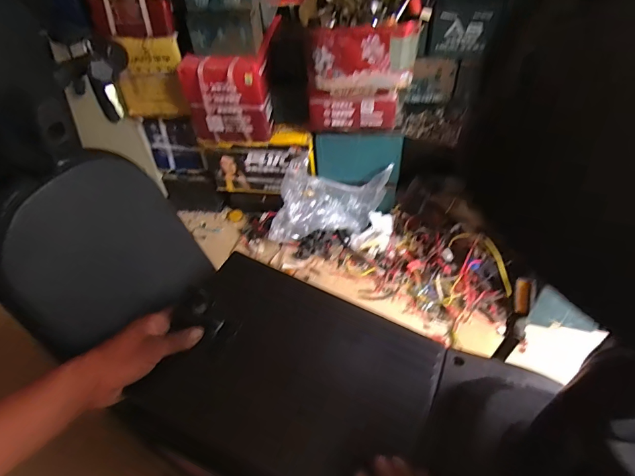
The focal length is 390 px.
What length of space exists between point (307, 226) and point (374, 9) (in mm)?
547

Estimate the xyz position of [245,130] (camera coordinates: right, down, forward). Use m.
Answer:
(-0.185, -0.276, 0.998)

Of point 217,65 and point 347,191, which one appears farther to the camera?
point 347,191

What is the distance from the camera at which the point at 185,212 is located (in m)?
1.274

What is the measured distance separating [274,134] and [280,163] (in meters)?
0.090

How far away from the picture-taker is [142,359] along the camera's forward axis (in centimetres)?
44.8

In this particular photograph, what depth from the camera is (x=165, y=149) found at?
1.139 m

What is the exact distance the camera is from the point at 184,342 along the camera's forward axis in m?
0.477

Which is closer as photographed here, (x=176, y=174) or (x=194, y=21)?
(x=194, y=21)

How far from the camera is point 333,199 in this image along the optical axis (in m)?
1.089

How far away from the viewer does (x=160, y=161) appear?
4.047ft

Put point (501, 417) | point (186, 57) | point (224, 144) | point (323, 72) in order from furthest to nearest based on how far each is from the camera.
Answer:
point (224, 144) > point (186, 57) > point (323, 72) > point (501, 417)

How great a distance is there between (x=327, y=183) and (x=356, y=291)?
0.998 ft

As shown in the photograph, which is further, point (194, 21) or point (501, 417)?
point (194, 21)

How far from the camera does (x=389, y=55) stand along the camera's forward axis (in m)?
0.804

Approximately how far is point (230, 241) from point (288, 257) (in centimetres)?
20.1

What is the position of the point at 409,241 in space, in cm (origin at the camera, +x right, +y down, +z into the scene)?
(25.7, 1.0, 108.8)

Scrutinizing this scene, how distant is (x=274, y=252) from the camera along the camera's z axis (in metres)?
1.131

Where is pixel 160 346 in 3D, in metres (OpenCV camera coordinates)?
(-0.187, 0.130, 0.463)

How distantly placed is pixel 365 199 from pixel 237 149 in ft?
1.235

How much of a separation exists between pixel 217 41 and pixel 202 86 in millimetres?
110

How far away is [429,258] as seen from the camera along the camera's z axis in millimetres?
1044

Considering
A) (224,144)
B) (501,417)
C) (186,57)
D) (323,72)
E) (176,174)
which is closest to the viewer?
(501,417)
